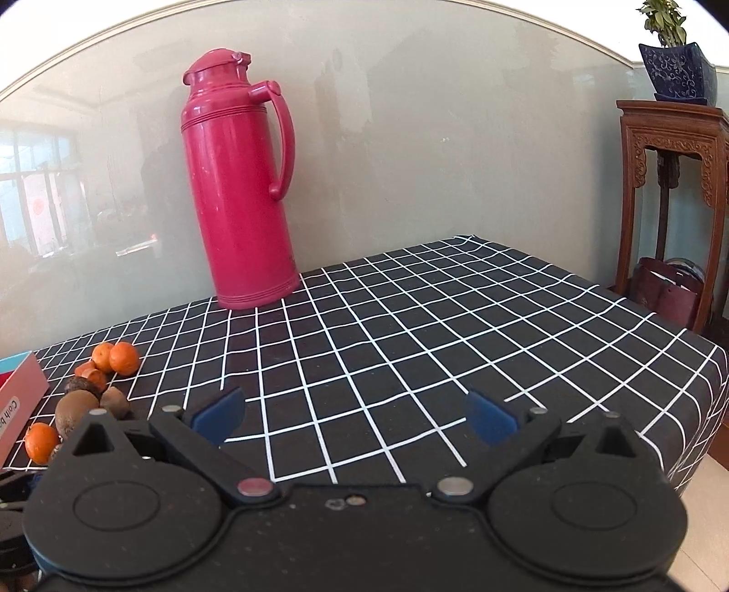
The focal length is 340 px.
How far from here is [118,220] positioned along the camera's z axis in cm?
45.9

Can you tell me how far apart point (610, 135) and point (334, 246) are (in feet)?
2.91

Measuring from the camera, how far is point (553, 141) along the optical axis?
0.64 m

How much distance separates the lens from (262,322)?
16.28 inches

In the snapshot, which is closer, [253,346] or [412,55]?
[253,346]

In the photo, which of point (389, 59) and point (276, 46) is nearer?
point (276, 46)

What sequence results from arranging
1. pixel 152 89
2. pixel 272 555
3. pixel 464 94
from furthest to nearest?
pixel 464 94 → pixel 152 89 → pixel 272 555

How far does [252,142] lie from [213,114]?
0.07 meters

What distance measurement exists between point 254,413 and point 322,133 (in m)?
0.46

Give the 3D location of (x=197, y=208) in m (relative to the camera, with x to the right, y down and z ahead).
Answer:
(-0.228, -0.144, 0.430)

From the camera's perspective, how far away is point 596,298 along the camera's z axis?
329 mm

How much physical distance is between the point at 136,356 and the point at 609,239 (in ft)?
3.83

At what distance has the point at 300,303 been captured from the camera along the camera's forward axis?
0.45 m

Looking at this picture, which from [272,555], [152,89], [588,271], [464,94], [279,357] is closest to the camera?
[272,555]

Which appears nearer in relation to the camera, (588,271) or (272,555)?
(272,555)

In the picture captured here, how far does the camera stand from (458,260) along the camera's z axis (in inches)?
20.29

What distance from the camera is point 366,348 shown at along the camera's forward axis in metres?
0.33

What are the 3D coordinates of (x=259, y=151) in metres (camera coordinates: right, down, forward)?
(-0.130, -0.209, 0.401)

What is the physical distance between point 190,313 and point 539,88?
868 millimetres

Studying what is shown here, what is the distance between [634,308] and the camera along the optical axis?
0.952ft

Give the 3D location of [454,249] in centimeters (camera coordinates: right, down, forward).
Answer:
(16.8, -10.6, 56.9)

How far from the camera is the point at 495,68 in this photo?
0.54 meters

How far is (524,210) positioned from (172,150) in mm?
719
